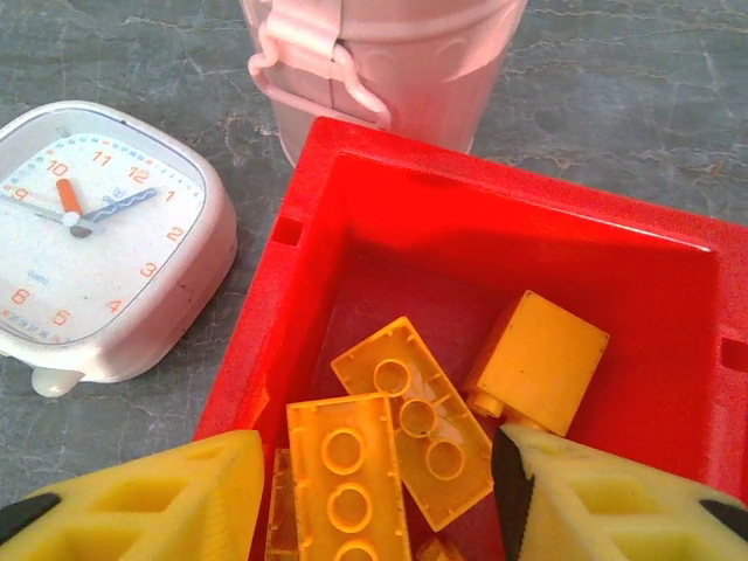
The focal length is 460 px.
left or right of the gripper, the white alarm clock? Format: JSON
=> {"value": "left"}
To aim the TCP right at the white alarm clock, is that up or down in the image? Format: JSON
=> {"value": "up"}
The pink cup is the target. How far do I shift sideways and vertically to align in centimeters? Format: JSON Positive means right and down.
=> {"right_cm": 0.2, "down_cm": -7.2}
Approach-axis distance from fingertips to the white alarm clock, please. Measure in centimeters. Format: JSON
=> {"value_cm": 8.3}
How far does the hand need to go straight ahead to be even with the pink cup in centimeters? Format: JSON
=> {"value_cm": 6.1}
